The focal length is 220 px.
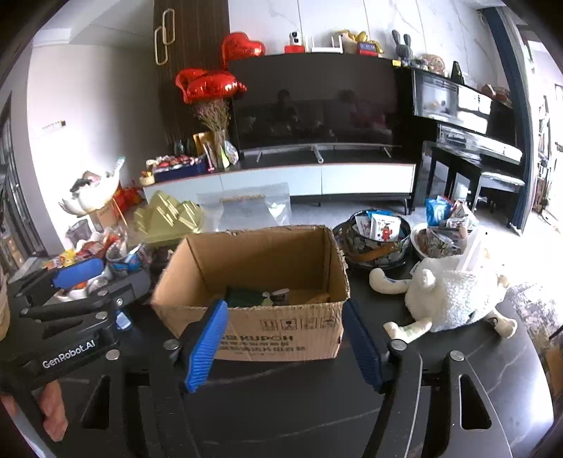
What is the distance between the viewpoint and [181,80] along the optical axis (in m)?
1.101

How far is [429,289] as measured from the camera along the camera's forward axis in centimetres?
28.9

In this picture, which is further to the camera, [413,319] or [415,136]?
[415,136]

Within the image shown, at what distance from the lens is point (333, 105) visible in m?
1.274

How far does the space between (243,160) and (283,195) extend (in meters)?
1.165

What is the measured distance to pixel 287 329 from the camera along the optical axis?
9.10 inches

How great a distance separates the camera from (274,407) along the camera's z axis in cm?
23.8

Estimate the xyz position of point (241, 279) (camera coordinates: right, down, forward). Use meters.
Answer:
(-0.078, 0.067, 0.385)

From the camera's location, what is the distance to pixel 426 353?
0.268 metres

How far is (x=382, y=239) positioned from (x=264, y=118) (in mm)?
1310

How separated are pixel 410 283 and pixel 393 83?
5.093 ft

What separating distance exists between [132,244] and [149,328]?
20.9cm

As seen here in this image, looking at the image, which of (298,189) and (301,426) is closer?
(301,426)

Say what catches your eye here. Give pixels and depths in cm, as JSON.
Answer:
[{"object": "open cardboard box", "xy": [282, 335], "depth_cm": 23.9}, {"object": "dark tabletop", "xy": [288, 398], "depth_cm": 24.9}, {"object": "white plush sheep", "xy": [453, 296], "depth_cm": 25.4}]

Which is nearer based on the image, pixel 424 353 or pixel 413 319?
pixel 424 353

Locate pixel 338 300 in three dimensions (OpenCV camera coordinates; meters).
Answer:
(0.069, 0.075, 0.267)

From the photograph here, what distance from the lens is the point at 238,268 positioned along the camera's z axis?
369mm

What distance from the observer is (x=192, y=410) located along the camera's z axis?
228 millimetres
